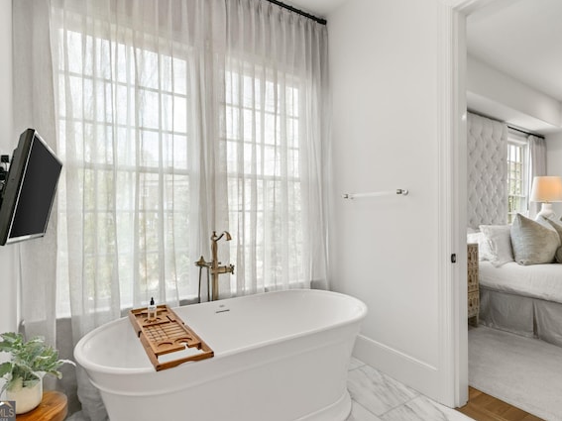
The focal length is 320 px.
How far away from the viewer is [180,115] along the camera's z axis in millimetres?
2148

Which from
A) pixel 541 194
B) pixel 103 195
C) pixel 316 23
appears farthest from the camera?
pixel 541 194

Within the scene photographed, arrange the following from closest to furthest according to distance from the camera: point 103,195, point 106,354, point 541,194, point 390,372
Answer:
point 106,354, point 103,195, point 390,372, point 541,194

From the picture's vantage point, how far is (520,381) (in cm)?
224

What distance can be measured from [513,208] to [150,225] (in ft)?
16.6

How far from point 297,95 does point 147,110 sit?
126 centimetres

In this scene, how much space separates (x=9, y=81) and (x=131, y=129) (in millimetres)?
614

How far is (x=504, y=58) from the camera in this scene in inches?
137

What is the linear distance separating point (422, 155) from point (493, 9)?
3.05 ft

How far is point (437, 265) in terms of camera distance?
6.69 ft

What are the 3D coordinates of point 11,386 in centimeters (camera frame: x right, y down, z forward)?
(-94, 62, 108)

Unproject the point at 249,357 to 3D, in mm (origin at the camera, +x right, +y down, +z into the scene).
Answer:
(-149, 680, 1471)

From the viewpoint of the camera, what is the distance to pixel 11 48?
164 centimetres

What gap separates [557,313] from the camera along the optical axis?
2.86 metres

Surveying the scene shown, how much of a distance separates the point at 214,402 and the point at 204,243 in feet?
3.46

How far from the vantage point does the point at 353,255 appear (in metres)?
2.67

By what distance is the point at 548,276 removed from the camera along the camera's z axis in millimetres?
2879

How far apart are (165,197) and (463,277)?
1.98 metres

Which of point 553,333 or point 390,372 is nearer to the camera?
point 390,372

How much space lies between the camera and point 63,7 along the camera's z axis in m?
1.77

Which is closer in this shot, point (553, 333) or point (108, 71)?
point (108, 71)

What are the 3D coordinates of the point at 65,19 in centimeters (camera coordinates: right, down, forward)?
(-123, -109, 177)

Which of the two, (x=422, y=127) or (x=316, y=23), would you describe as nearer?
(x=422, y=127)
